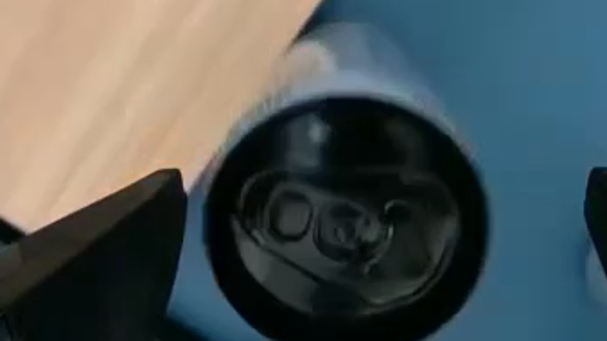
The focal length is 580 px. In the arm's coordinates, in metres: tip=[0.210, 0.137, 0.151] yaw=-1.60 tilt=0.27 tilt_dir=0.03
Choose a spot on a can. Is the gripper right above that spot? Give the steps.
Can: at (345, 209)
Spot straight below the gripper: (385, 199)
Error right in the image: about -0.008 m
Error up in the image: about 0.000 m
Image right, in the arm's axes = (cos(yaw), sin(yaw)) = (cos(-1.60), sin(-1.60)) = (-0.029, -1.000)
Image up, in the arm's axes = (-sin(yaw), cos(yaw)) = (1.000, -0.029)
Move = error right * image right + error up * image up = -0.008 * (-0.029, -1.000) + 0.000 * (1.000, -0.029) = (0.000, 0.008) m
New position = tip + move = (0.210, 0.137) + (0.000, 0.008) = (0.210, 0.145) m
Length of the move = sqrt(0.000^2 + 0.008^2) = 0.008 m
Lined up (within 0.02 m)? 0.008 < 0.02, so yes
